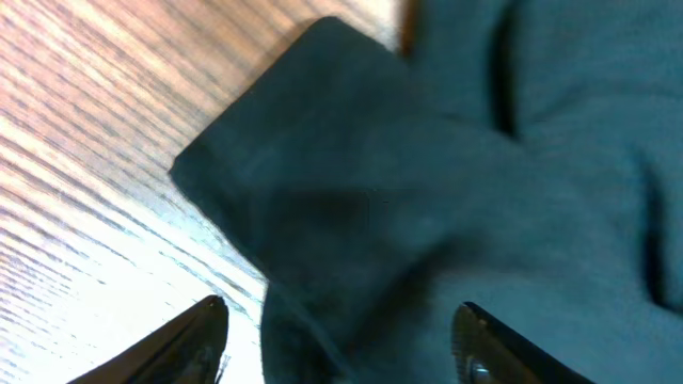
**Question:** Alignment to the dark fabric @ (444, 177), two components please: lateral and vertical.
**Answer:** 3.8 cm to the right; 2.1 cm up

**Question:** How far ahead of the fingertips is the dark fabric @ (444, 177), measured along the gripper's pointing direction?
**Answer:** 4.6 cm

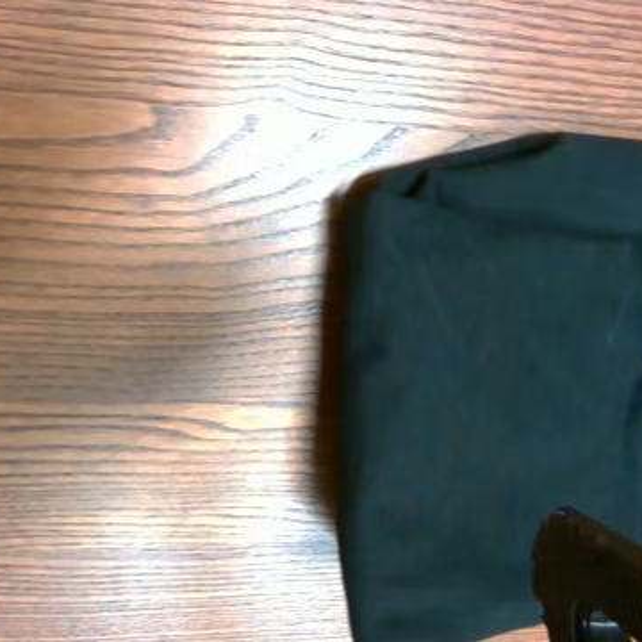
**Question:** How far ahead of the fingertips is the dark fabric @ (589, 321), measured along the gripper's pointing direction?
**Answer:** 14.8 cm

